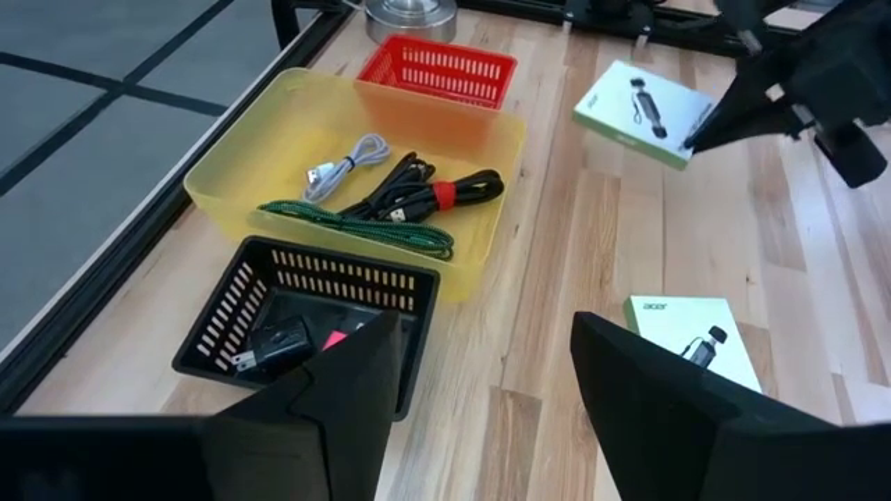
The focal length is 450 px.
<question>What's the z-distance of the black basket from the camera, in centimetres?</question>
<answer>35.6</answer>
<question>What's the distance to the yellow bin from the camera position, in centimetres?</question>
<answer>48.3</answer>
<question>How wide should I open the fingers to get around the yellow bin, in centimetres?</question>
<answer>26.1</answer>
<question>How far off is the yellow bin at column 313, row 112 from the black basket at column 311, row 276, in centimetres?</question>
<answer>21.6</answer>
